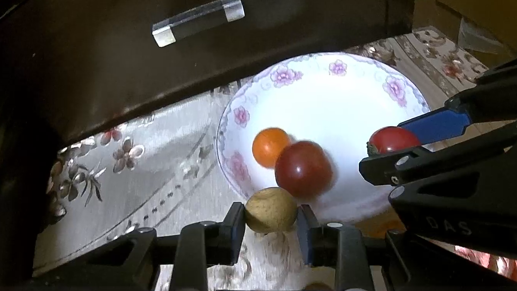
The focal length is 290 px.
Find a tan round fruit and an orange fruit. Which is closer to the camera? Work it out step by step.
Tan round fruit: at (271, 209), depth ≈ 14.0 cm
Orange fruit: at (271, 141), depth ≈ 21.9 cm
Comparison: 14.0 < 21.9
Closer: tan round fruit
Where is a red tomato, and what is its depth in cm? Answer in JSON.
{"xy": [389, 139], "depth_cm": 15.3}
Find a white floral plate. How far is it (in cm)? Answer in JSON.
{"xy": [327, 99], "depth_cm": 27.1}
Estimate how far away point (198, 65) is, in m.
0.298
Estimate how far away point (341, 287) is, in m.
0.064
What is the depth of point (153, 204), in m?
0.240
